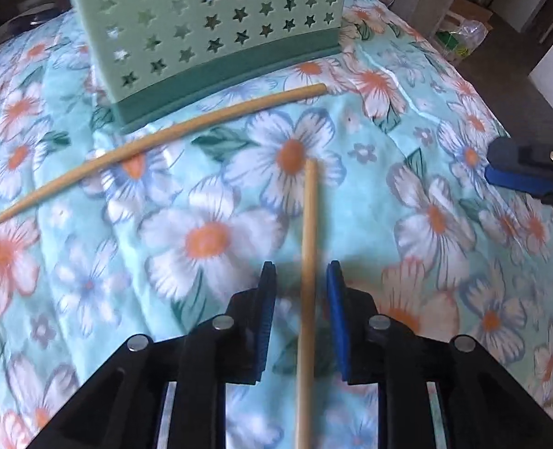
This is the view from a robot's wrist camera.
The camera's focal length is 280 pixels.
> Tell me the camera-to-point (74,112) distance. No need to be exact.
Roughly 15 cm
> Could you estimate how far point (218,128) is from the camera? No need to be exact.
Roughly 15 cm
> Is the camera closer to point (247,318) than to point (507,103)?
Yes
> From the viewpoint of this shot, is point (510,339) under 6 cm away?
No
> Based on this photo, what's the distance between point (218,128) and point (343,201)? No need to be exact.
Roughly 8 cm
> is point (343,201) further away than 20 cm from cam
No
